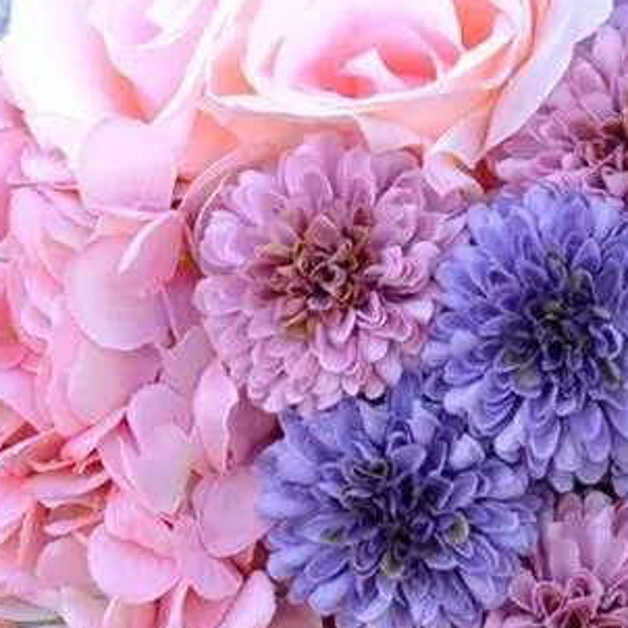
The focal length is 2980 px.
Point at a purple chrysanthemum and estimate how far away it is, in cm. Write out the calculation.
Location: (564, 331)
Opposite edges: (556, 485), (570, 190)
Span in pixels = sqrt((570 - 556)**2 + (485 - 190)**2) = 295 px
True span ~ 5.2 cm
Distance from the camera = focal length * true span / span in pixels = 2980 * 5.2 / 295 = 52.5 cm
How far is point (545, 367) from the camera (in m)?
0.52
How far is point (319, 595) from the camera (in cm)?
53.1
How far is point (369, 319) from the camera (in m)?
0.53
